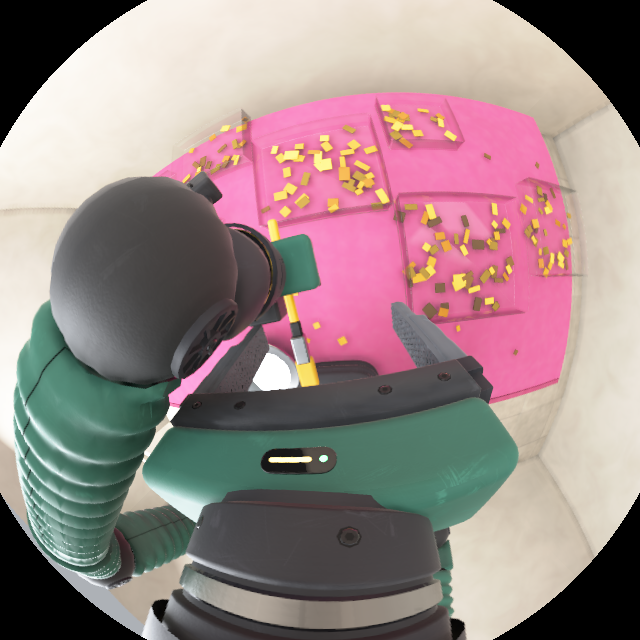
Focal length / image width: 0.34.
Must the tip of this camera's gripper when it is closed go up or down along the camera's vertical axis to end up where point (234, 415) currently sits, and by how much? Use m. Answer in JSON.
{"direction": "down", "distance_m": 0.026}

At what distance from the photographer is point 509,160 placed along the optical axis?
439 mm

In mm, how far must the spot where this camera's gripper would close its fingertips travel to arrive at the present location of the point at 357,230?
541

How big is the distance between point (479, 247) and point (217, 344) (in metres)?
0.776

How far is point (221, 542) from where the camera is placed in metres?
0.021

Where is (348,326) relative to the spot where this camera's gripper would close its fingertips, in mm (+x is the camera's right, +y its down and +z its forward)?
(86, 15, 525)

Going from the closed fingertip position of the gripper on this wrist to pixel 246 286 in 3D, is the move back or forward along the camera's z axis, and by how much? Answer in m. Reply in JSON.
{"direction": "back", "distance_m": 0.095}

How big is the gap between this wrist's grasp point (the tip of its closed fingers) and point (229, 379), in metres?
0.094

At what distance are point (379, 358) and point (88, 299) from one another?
744mm

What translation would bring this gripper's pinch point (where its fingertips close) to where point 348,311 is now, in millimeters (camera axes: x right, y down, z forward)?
(85, -33, 513)

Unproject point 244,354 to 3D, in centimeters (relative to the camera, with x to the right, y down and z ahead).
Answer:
(-5.2, 2.4, 14.4)

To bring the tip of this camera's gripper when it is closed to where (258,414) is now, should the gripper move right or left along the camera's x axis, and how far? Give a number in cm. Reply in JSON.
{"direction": "left", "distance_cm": 2.6}

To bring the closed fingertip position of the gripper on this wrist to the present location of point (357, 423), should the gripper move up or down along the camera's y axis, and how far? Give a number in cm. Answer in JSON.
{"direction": "down", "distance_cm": 2.3}

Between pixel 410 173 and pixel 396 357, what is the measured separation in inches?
24.29

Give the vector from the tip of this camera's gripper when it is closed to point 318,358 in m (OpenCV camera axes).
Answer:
(-0.012, 0.128, 0.571)

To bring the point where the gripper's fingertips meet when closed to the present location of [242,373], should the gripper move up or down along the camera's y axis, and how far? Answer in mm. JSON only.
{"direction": "down", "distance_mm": 29}

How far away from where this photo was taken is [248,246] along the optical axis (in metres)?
0.110

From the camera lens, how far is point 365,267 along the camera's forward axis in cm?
65.6

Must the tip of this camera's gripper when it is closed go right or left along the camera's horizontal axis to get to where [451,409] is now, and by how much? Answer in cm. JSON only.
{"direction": "right", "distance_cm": 2.9}

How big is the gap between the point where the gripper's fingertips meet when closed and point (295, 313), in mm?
148
